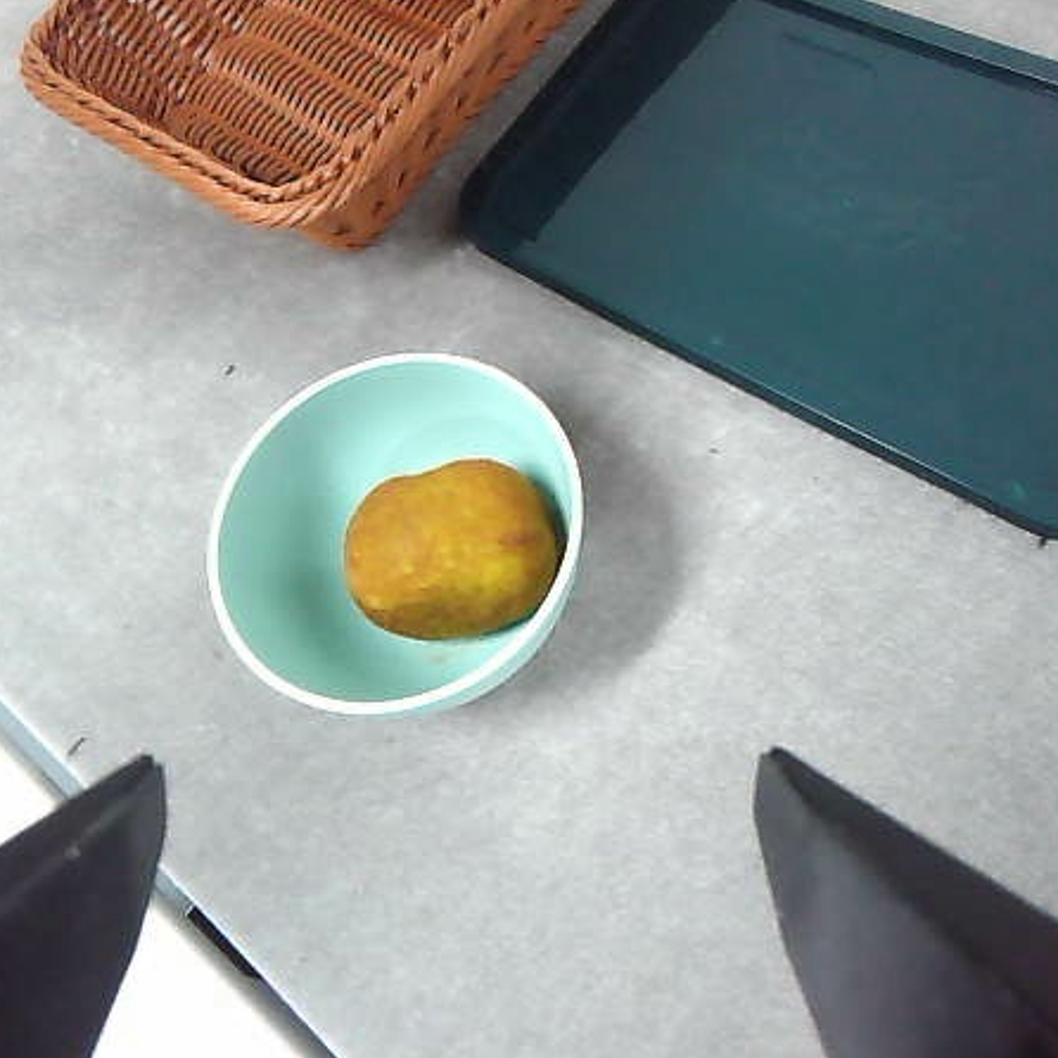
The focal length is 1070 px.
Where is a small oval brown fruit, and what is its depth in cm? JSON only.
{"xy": [449, 549], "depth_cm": 32.8}
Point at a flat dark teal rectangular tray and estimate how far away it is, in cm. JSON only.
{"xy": [869, 240], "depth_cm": 38.1}
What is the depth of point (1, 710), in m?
0.406
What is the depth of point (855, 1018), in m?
0.099
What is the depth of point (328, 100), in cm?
47.3
